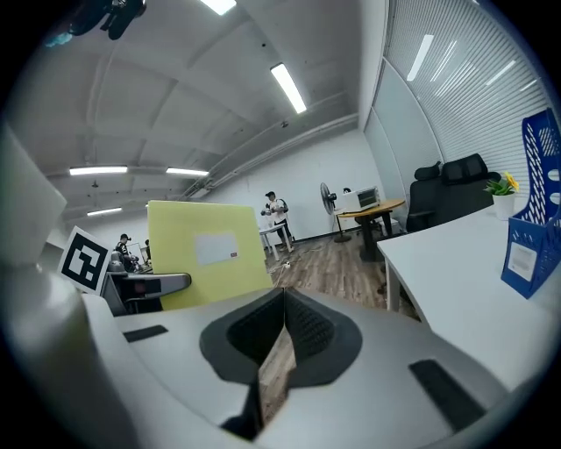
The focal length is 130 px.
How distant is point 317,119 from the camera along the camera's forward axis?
2837mm

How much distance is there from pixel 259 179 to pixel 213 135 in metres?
1.75

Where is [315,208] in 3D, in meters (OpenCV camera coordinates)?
(0.825, -0.383, 3.402)

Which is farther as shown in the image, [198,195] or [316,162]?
[198,195]

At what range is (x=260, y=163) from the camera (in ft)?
12.29

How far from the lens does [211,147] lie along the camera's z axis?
3.13 m

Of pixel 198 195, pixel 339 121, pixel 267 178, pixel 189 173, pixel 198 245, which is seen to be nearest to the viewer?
pixel 198 245

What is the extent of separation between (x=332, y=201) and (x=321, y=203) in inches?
20.41

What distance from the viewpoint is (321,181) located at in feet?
10.60

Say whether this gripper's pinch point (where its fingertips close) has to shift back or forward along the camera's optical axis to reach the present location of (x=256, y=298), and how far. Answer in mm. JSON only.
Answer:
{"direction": "back", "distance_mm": 25}

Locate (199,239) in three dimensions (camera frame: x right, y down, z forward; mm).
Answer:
(-148, 30, 210)

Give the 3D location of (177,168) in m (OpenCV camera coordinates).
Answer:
(-2.408, -1.230, 2.423)

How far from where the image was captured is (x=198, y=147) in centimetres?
292.6

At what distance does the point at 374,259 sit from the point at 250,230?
1.96 metres

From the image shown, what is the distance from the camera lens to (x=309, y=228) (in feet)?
11.62

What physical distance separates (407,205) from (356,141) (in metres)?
2.02

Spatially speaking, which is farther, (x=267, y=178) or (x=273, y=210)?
(x=267, y=178)

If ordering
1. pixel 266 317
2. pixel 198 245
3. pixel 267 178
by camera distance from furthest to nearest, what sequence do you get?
1. pixel 267 178
2. pixel 198 245
3. pixel 266 317

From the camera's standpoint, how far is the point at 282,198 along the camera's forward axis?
12.056 ft

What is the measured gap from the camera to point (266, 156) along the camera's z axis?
339.6 cm

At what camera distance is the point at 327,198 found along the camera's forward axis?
2716 millimetres

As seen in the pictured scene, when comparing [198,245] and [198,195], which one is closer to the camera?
[198,245]

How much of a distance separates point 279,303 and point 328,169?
351.1 centimetres

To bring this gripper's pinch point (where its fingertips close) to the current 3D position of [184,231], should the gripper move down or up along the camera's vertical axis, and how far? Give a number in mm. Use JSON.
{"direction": "up", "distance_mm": 38}

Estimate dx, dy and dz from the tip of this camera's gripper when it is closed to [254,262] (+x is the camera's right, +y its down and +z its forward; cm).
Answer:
(-6.0, 3.8, 18.8)

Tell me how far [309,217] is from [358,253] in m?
1.73

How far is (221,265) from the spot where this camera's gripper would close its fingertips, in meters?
0.17
